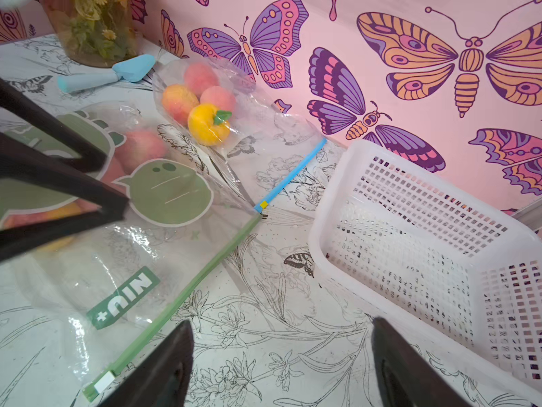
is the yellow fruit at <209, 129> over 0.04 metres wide Yes
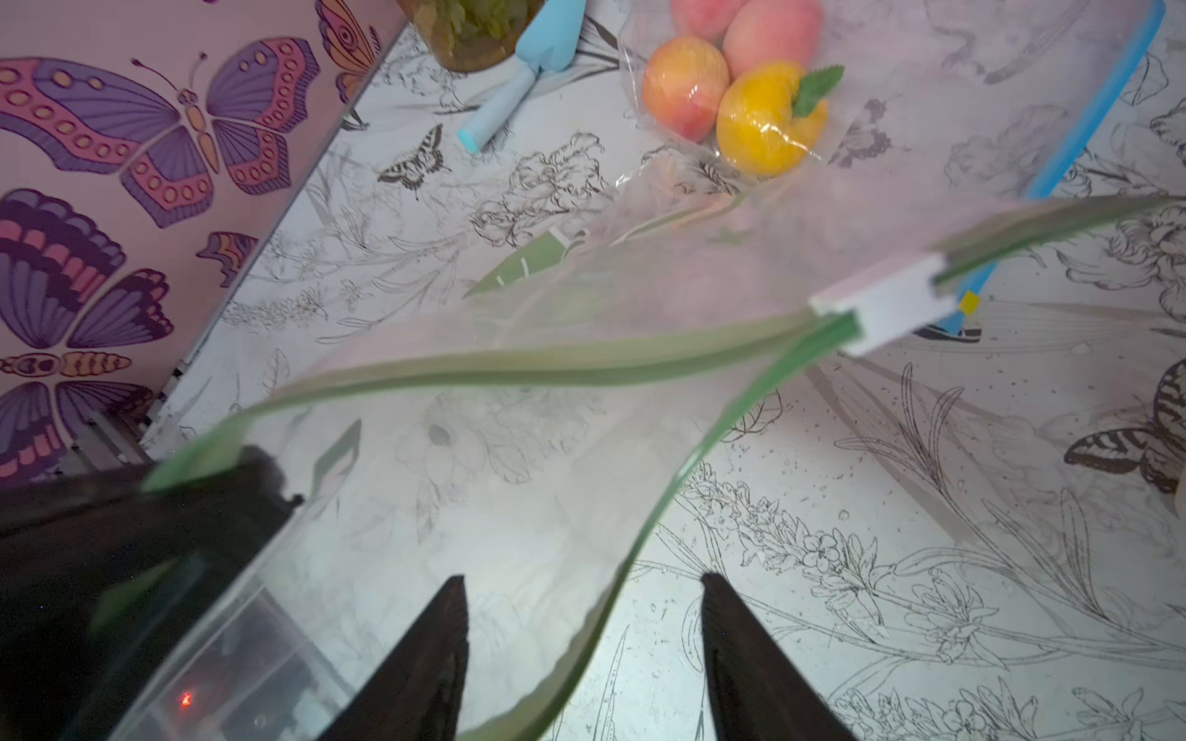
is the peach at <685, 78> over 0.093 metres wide No
